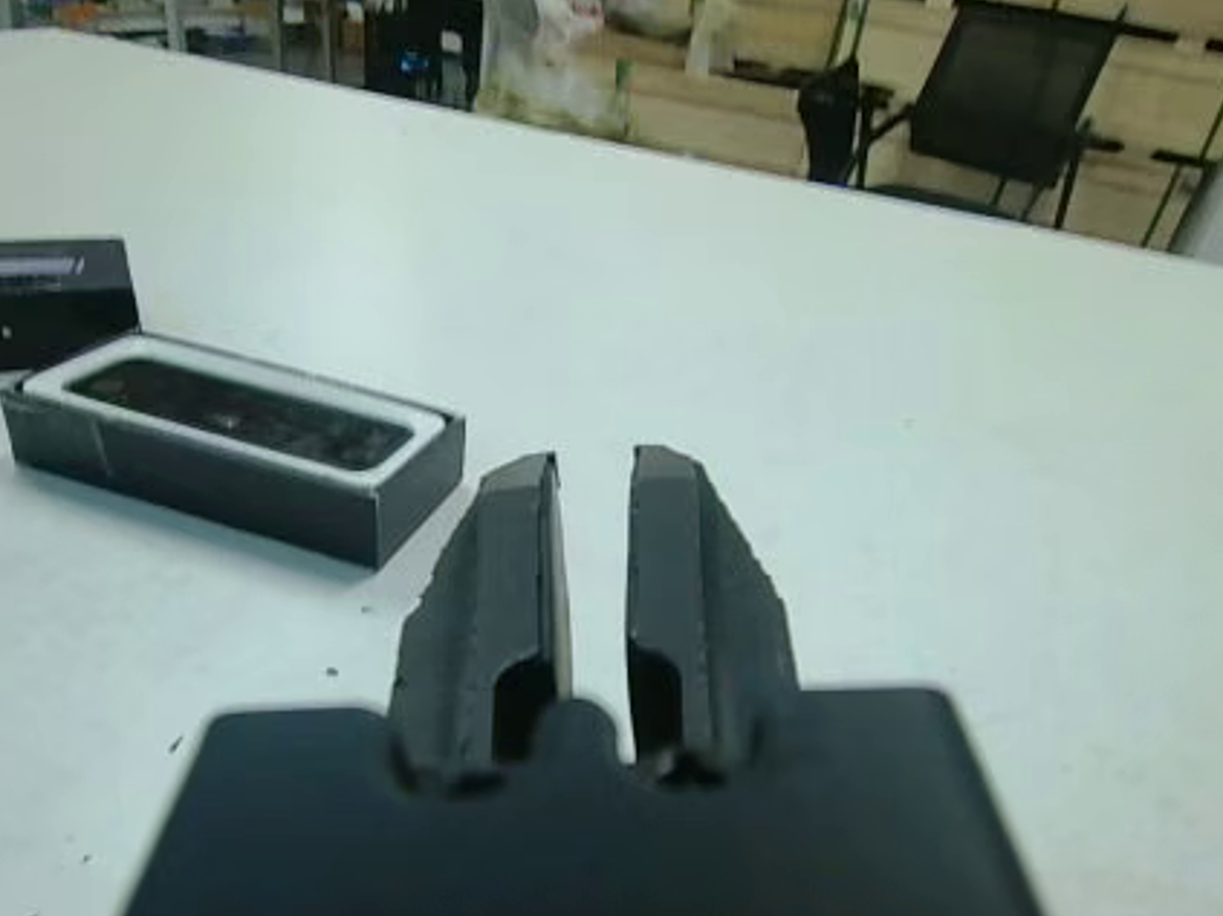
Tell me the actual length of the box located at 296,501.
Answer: close to 0.114m
